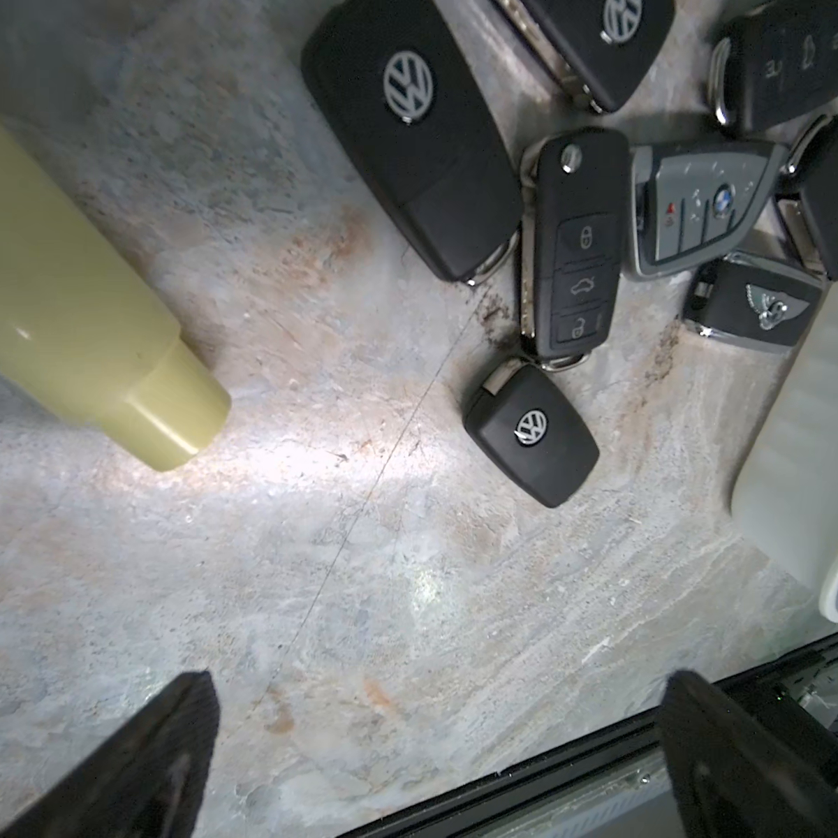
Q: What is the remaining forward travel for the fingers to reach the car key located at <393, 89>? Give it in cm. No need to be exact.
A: Estimated 6 cm.
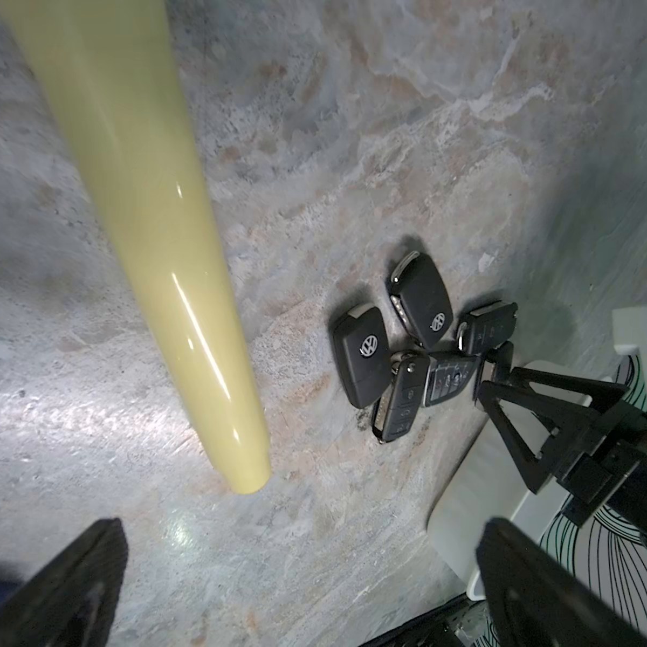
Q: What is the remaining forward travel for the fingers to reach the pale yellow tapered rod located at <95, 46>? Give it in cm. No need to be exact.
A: Estimated 4 cm.
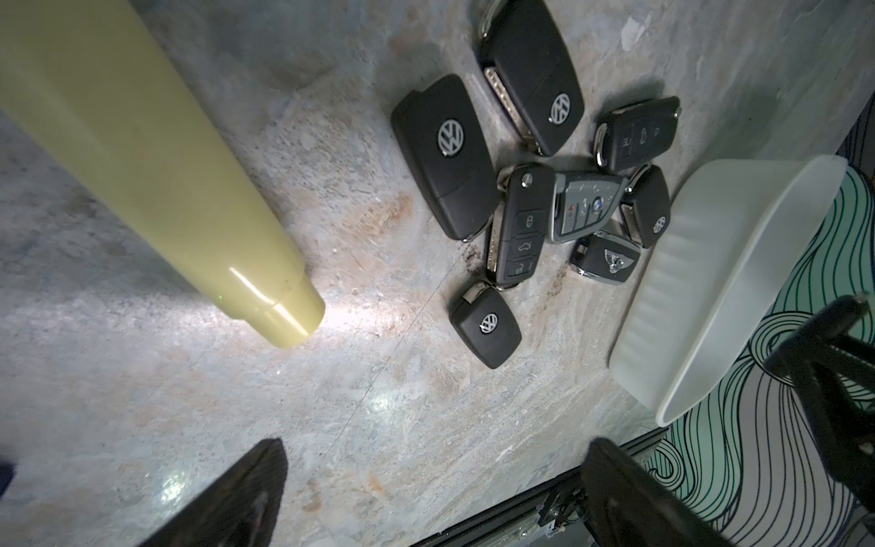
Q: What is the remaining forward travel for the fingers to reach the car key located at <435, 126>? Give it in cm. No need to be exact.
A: Estimated 7 cm.
